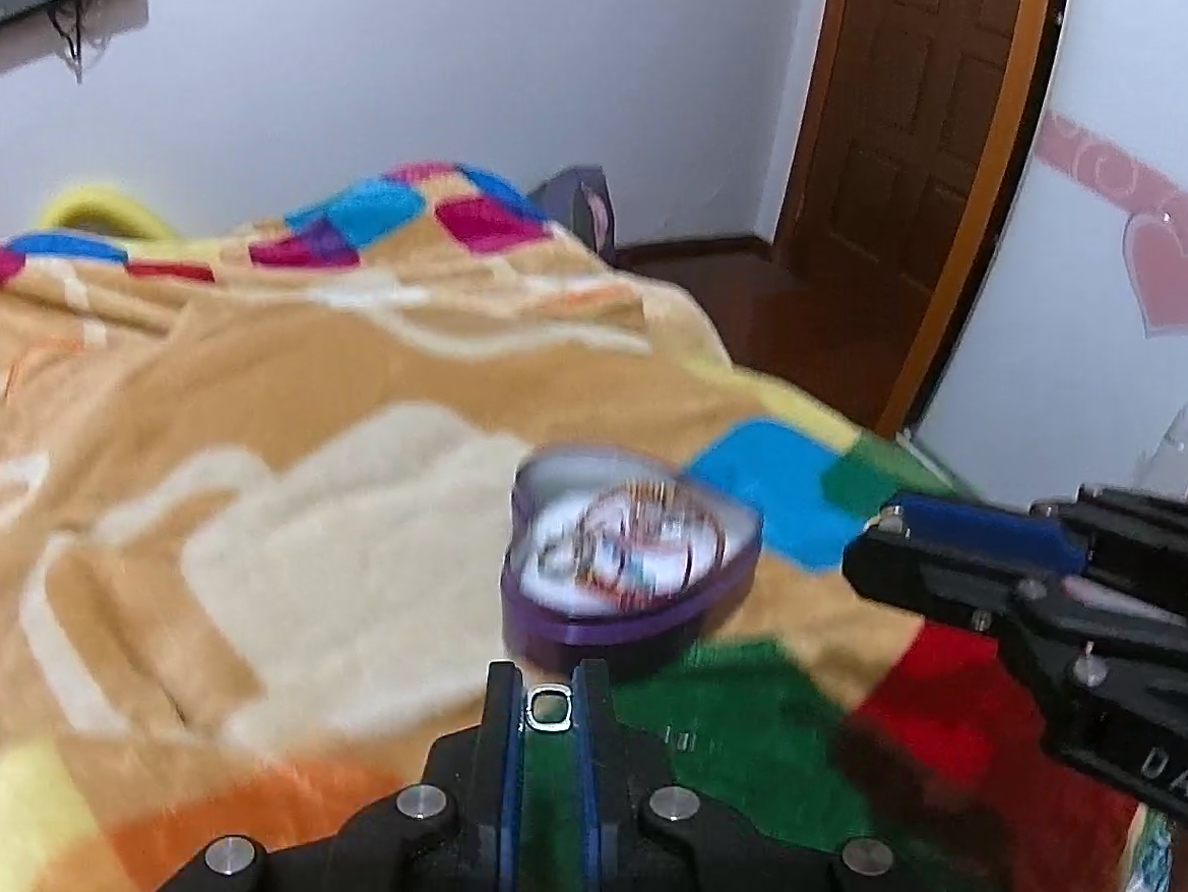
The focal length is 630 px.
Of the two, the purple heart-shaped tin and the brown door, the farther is the brown door.
